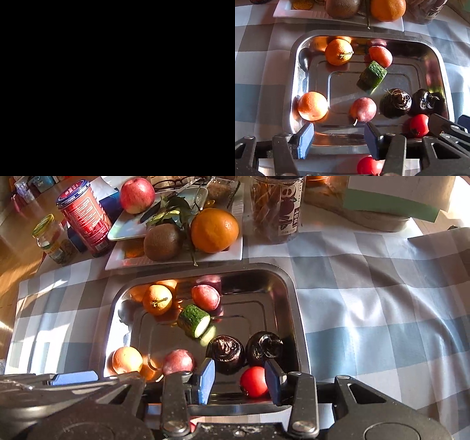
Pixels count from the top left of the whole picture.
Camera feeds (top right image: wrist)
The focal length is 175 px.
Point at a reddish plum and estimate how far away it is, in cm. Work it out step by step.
Location: (363, 109)
Endpoints: (352, 103), (374, 115)
Apparent span = sqrt((374 - 352)^2 + (115 - 103)^2) = 25 px
Actual span: about 3.5 cm
Distance = focal length * actual span / apparent span = 175 * 3.5 / 25 = 24.5 cm
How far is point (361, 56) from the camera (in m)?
0.291
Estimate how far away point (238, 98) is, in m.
0.254
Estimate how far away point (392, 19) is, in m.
0.277
